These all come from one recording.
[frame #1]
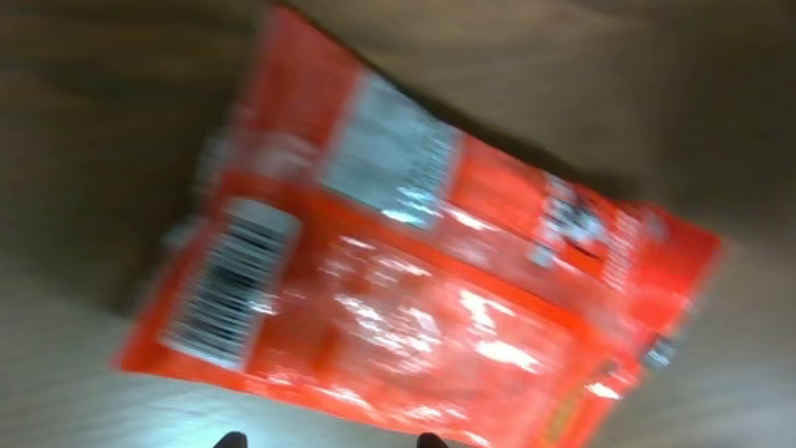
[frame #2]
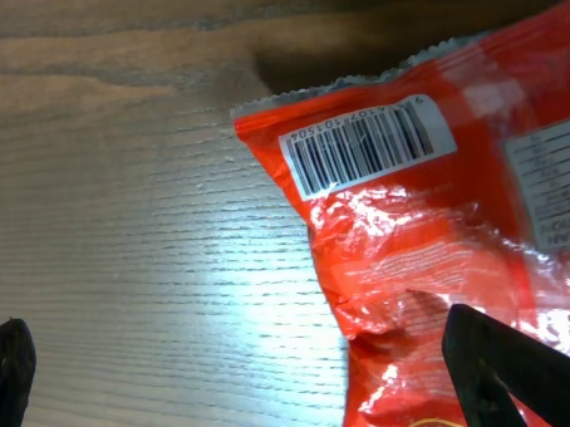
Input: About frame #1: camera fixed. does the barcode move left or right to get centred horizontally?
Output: right
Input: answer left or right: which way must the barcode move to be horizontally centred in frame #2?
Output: left
